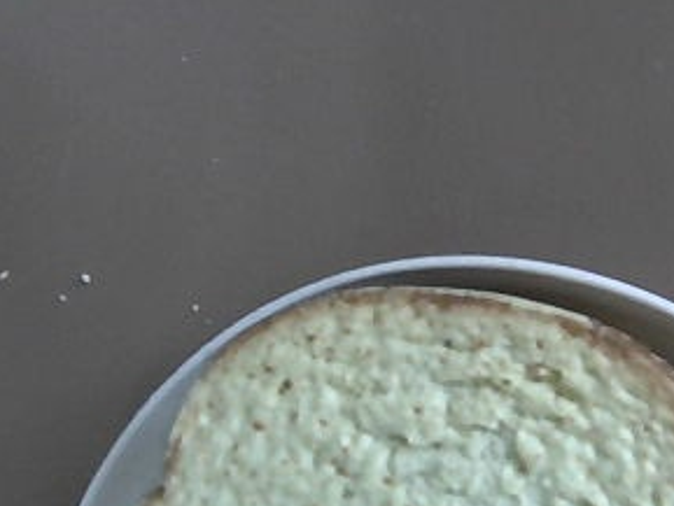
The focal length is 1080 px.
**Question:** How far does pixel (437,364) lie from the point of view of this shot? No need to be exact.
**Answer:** 18cm

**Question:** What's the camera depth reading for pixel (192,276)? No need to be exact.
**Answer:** 27cm

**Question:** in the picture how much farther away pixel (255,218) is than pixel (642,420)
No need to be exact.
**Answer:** 9cm

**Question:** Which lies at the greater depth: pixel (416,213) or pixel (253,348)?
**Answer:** pixel (416,213)

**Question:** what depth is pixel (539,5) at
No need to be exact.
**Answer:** 23cm

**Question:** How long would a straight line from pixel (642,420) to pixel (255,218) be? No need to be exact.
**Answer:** 12cm

